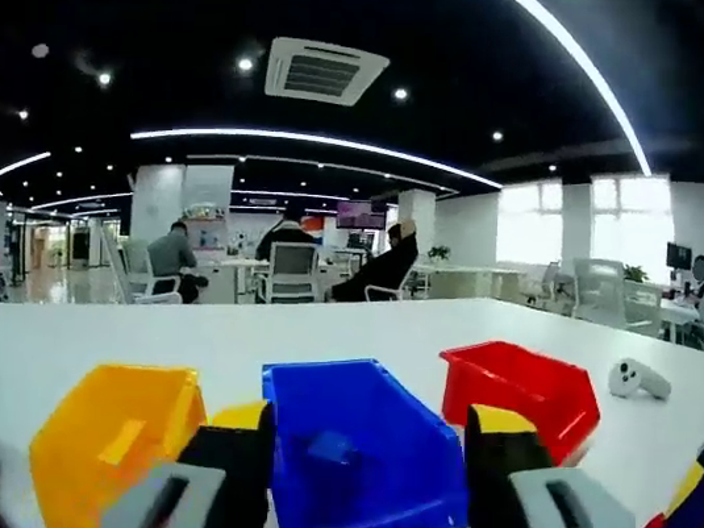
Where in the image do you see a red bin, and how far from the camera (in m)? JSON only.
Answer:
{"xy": [520, 394], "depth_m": 0.192}

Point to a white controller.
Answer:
(630, 378)

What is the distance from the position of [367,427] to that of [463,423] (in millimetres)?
108

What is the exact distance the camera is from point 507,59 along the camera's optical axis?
157.4 centimetres

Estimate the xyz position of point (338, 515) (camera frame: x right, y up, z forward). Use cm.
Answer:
(-1.1, -17.8, 14.0)

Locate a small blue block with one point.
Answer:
(329,449)

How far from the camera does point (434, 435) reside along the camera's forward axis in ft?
0.506

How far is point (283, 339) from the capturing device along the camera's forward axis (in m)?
0.528

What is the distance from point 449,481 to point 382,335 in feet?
1.515

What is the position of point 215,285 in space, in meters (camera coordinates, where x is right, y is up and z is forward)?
(-1.475, -0.213, 2.759)

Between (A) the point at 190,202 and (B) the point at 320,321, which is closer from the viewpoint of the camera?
(B) the point at 320,321

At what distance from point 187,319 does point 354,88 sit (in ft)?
7.933

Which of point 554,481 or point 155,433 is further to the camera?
point 155,433

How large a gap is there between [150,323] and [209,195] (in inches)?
129.30

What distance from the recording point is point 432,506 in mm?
114

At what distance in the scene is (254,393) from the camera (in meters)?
0.317

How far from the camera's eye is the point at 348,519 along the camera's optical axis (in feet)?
0.447

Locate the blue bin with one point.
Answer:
(407, 522)

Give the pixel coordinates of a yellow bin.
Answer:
(103, 461)

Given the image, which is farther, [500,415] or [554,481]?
[500,415]

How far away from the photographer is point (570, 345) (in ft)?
1.608

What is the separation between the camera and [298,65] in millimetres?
1892
